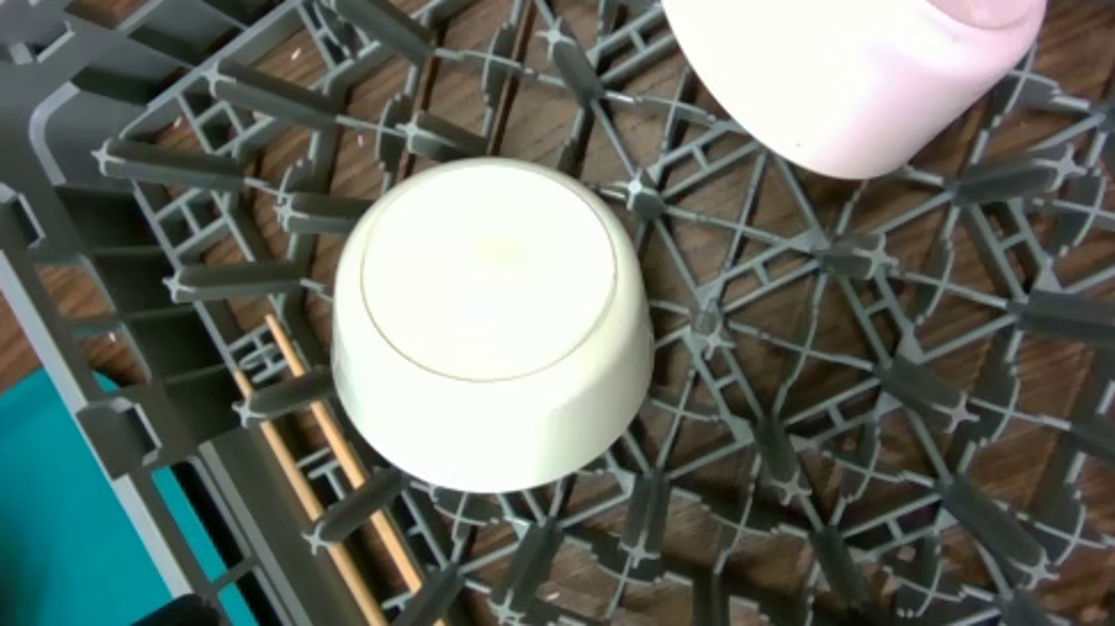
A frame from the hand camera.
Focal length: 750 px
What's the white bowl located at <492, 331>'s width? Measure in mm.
I'd say 99 mm.
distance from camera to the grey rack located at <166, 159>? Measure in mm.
Around 292 mm.
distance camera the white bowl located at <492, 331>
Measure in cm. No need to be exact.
Close to 23 cm.
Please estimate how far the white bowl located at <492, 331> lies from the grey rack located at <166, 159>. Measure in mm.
They're about 163 mm apart.
